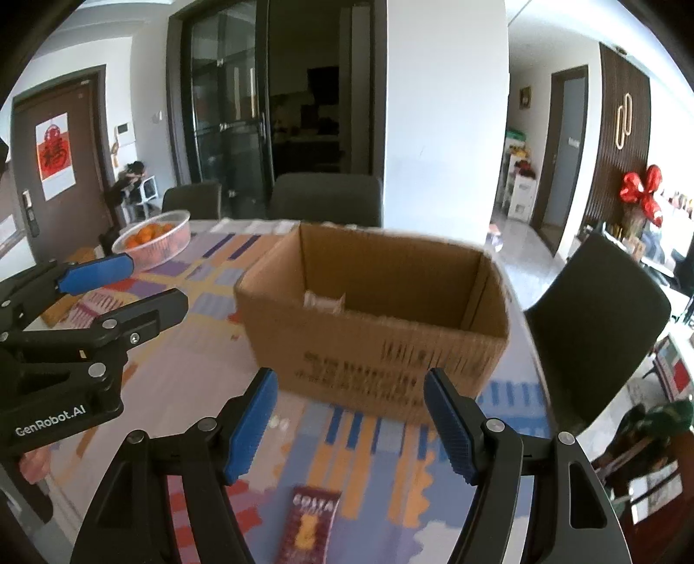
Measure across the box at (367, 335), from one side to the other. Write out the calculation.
Physical size ≈ 20.1 cm
Edges: (356, 410), (384, 233)
Size in pixels = √((384 - 356)² + (410 - 233)²) = 179 px
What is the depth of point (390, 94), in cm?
100.9
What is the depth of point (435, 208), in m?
1.322
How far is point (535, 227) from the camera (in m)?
2.799
